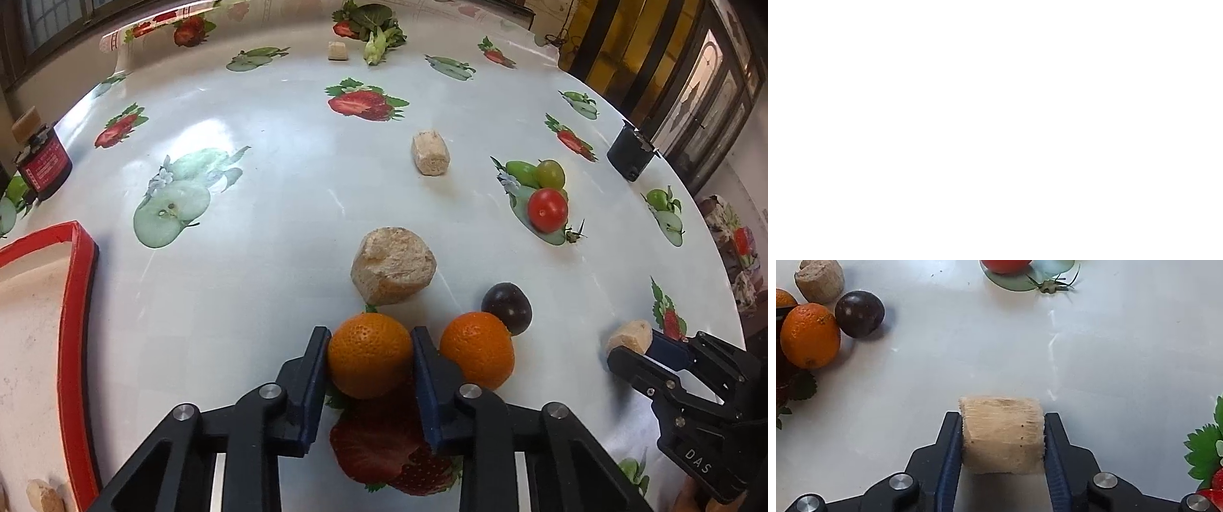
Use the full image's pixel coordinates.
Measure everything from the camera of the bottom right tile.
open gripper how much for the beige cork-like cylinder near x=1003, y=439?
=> 1.1 inches
